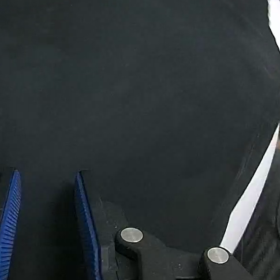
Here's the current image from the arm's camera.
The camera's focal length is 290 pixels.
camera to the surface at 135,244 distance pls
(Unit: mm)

It's 78 mm away.

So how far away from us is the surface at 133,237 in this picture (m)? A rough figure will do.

Approximately 0.08 m.

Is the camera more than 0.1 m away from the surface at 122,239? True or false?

False

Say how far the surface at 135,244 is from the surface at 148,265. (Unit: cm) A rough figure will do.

Estimated: 1 cm.

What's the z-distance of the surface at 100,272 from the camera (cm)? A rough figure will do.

Estimated at 7 cm.

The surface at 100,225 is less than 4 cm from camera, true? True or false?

False

